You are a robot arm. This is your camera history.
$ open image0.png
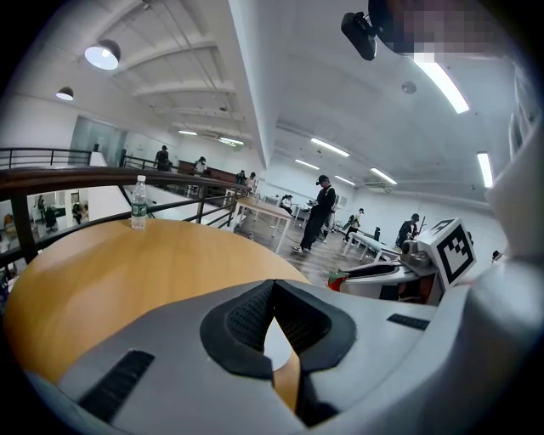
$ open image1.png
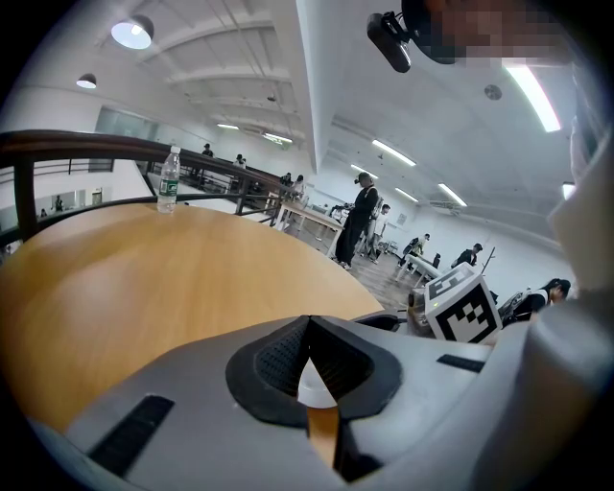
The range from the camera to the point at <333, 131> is 12.7 feet.
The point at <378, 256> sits 14.8 feet from the camera.
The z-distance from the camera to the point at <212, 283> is 0.8 feet.
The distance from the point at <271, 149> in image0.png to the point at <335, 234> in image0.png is 14.7 feet.
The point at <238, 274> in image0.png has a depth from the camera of 1.4 feet.
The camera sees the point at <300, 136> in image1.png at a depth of 15.5 feet.
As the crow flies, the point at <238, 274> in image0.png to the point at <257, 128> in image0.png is 8.3 feet.
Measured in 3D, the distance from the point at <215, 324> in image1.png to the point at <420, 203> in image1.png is 22.5 feet.
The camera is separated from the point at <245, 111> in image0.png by 5.2 feet.
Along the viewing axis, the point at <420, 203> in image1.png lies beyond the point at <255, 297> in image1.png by 15.1 feet.
